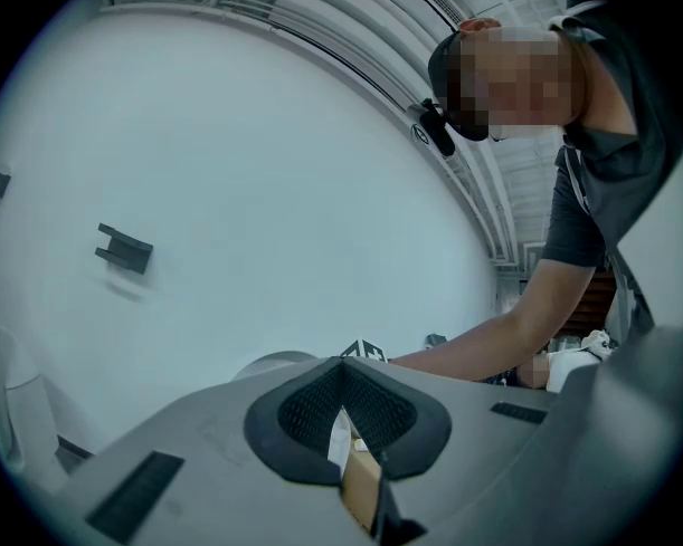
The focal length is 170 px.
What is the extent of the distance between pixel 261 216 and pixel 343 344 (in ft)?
2.084

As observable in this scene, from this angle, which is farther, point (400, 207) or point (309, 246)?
point (400, 207)

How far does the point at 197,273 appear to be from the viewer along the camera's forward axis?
0.428m

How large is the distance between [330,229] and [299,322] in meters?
0.404

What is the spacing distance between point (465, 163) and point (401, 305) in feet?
5.223

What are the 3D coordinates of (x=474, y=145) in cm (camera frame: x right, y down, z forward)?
(119.1, -113.9, 106.1)

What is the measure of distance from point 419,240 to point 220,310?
3.948 feet

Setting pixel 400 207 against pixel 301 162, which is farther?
pixel 400 207

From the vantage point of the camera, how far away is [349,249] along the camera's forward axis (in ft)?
2.513

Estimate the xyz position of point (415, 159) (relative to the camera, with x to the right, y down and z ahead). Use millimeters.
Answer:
(610, -940, 1177)

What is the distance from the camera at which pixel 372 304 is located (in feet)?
2.775

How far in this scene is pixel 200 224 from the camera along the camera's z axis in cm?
43.1

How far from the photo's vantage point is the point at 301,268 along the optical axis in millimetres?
632

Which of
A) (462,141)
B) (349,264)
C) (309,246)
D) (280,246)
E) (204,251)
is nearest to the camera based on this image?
(204,251)

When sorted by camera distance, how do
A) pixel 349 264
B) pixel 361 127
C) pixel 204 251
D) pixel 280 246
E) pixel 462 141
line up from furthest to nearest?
pixel 462 141, pixel 361 127, pixel 349 264, pixel 280 246, pixel 204 251

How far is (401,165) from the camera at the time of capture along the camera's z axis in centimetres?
105.7

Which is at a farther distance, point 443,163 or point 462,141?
point 443,163

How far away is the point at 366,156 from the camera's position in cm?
85.5

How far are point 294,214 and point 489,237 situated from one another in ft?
9.245

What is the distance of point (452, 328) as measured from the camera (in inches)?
58.95

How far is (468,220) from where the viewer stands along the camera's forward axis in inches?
74.62

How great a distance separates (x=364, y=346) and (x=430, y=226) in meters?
1.280

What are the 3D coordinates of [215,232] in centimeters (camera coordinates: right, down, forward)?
(-40.5, -13.0, 45.9)
